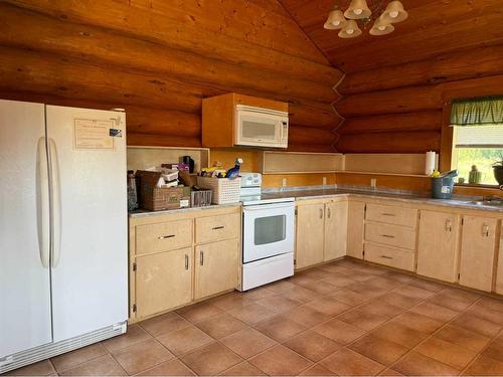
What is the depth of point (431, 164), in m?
4.418
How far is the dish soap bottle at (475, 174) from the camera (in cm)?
421.9
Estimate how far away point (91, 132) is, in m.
2.492
